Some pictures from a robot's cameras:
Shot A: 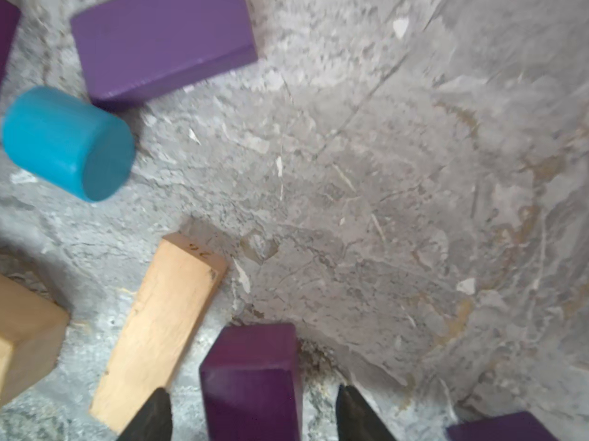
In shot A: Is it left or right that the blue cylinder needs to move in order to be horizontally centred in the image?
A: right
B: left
A
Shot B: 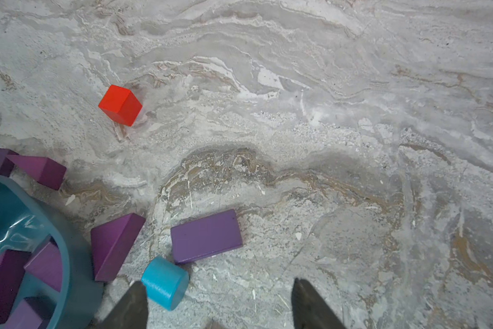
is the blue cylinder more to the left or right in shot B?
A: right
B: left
B
